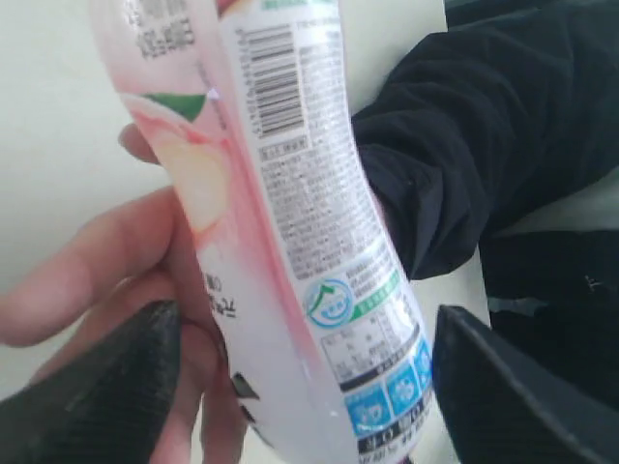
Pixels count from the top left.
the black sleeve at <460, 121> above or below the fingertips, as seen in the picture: above
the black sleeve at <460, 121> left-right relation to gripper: right
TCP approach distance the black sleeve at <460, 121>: 28.4 cm
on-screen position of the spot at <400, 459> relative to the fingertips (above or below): below
